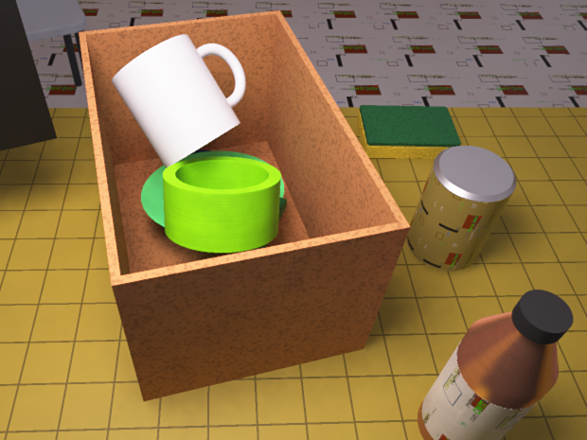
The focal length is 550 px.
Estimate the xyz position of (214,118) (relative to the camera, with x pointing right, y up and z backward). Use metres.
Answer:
(-0.066, 0.084, -0.456)

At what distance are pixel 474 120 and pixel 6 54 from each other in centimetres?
56.9

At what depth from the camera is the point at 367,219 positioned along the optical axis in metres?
0.433

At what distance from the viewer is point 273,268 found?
368mm

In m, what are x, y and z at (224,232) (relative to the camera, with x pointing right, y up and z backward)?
(-0.052, -0.009, -0.416)

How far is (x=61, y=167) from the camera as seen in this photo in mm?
629

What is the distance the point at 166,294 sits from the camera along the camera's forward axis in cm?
35.3

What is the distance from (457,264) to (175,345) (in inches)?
11.87

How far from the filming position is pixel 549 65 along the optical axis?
2.415 m

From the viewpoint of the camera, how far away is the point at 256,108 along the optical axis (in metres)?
0.641

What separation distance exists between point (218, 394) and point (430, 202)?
26.1 cm

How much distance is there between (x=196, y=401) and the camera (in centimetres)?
46.0

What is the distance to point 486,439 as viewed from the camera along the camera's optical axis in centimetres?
41.2

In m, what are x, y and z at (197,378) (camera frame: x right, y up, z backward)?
(-0.080, -0.131, -0.453)

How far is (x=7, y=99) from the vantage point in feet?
1.469

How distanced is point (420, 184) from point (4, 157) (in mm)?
492

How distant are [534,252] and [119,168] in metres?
0.465
